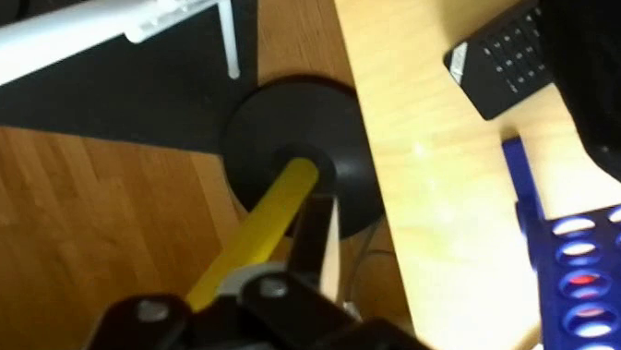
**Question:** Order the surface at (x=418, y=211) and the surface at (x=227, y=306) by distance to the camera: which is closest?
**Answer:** the surface at (x=227, y=306)

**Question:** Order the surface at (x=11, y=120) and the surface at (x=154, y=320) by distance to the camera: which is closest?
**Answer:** the surface at (x=154, y=320)

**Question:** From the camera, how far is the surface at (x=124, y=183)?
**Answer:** ~1.6 meters

